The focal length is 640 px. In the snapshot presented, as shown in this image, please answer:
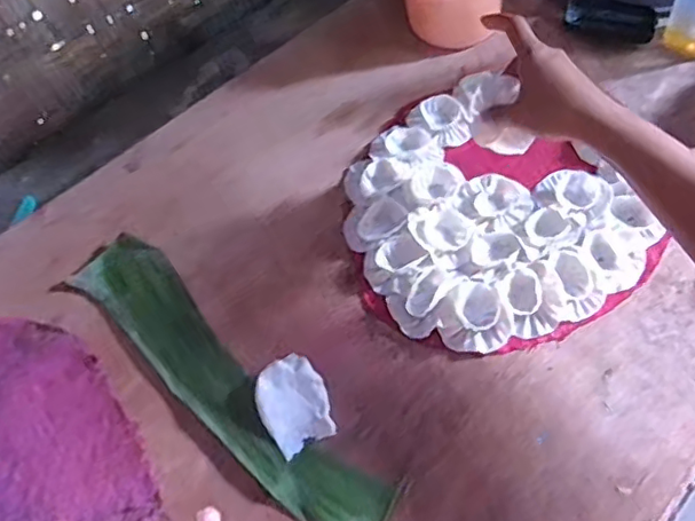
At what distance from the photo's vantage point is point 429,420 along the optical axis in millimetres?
552

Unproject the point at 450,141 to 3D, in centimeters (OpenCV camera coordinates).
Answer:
(11.7, -13.3, 69.7)

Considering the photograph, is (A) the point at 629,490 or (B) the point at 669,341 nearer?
(A) the point at 629,490

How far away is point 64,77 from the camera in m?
0.853

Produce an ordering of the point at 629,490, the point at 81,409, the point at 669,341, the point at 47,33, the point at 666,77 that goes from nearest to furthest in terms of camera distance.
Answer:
the point at 629,490
the point at 669,341
the point at 81,409
the point at 666,77
the point at 47,33

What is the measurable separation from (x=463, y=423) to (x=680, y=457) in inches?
7.17

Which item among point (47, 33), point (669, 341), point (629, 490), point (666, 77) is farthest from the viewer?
point (47, 33)

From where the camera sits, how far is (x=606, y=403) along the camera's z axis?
1.739 feet

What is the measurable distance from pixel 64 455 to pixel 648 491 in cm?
47.7

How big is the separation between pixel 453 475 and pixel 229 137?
42.2 centimetres

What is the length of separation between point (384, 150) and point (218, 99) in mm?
215

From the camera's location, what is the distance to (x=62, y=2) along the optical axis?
0.795 metres

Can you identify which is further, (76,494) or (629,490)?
(76,494)

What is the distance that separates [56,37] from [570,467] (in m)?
0.741

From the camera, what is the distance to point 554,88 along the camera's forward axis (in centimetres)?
49.0

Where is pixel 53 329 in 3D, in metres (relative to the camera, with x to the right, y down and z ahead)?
(-0.258, 0.059, 0.647)

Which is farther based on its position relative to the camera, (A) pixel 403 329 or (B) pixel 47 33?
(B) pixel 47 33

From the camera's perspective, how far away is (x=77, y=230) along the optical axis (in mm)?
699

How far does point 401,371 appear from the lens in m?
0.578

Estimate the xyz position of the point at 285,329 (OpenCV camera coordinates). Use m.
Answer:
(-0.051, 0.061, 0.614)

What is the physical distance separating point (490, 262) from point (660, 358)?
0.177m

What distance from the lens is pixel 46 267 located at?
0.684 m

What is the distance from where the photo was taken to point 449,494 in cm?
52.0
